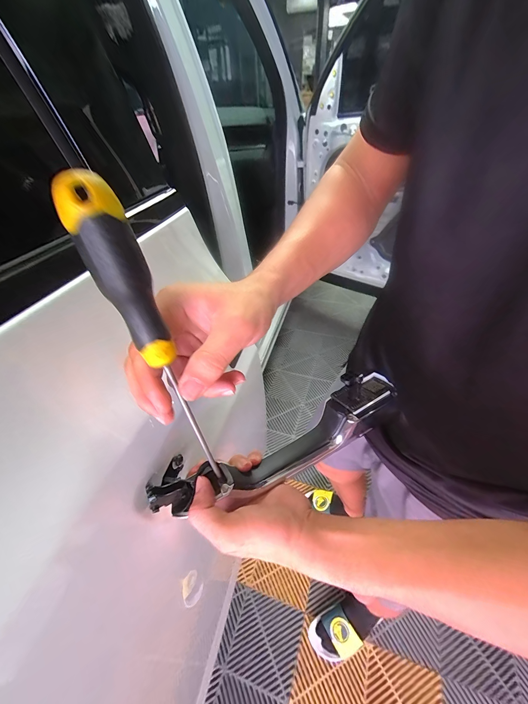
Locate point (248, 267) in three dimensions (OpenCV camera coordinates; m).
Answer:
(-0.061, -0.329, 1.099)

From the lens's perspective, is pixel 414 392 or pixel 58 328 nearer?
pixel 58 328

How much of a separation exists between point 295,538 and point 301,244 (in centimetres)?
27.6

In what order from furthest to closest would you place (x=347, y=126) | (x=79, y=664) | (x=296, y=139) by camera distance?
(x=296, y=139), (x=347, y=126), (x=79, y=664)

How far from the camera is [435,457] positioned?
30.9 centimetres

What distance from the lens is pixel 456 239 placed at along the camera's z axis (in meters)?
0.19

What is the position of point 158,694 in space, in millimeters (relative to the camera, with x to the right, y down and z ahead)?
(-170, 551, 454)

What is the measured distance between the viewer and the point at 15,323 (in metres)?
0.18

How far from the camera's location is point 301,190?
167.6 cm

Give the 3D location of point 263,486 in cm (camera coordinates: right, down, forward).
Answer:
(0.0, 14.2, 29.7)

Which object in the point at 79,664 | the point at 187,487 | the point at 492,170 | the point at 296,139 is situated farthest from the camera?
the point at 296,139

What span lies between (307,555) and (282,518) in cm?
3.3

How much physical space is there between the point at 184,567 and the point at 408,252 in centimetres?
66.8

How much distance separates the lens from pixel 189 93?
67.1 cm

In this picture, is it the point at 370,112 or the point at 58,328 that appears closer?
the point at 58,328

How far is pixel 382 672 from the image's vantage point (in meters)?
0.81

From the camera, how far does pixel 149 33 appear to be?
0.61 m

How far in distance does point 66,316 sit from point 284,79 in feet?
5.64

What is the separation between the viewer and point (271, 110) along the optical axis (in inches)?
57.88

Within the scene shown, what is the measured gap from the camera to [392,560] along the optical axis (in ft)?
0.70

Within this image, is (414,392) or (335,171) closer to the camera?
(414,392)

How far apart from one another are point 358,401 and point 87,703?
0.61 meters

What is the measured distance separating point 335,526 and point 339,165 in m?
0.39
